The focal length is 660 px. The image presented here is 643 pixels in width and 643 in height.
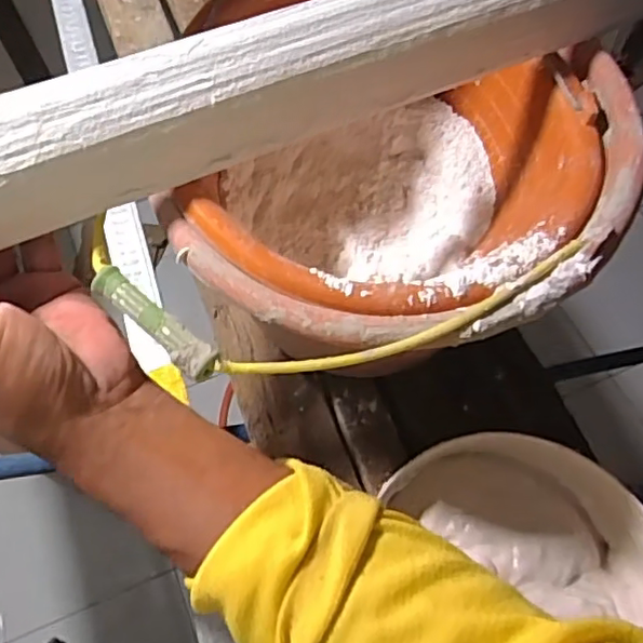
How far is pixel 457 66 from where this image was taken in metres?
0.373

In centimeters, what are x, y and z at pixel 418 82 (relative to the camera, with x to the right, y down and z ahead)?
(5.4, -13.6, 36.7)

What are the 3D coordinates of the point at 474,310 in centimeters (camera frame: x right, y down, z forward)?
(7.1, -0.7, 32.3)

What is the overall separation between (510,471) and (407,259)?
0.511ft

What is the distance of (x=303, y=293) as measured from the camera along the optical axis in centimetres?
33.1

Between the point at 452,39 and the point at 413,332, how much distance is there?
0.168 meters

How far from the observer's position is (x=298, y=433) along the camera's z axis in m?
0.506

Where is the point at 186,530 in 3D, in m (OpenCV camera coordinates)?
(-0.063, 0.094, 0.306)

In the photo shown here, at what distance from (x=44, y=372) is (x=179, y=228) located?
0.100m

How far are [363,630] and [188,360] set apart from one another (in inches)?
5.27

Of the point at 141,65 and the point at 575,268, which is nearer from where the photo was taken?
the point at 141,65

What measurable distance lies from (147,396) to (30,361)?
6.3 centimetres

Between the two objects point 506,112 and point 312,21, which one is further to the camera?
point 506,112

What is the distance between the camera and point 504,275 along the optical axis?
0.347m

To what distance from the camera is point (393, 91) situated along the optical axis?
0.362 meters

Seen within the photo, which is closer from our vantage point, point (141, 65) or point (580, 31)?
point (141, 65)

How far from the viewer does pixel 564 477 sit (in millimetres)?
465

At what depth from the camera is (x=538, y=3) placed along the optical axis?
14.61 inches

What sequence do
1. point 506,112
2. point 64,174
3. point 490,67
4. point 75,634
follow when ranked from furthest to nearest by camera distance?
point 75,634
point 506,112
point 490,67
point 64,174

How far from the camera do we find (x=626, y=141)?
382 mm

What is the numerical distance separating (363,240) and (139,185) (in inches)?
8.69

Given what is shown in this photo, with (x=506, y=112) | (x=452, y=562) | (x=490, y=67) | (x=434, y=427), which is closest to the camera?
(x=452, y=562)

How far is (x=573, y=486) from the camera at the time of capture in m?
0.467
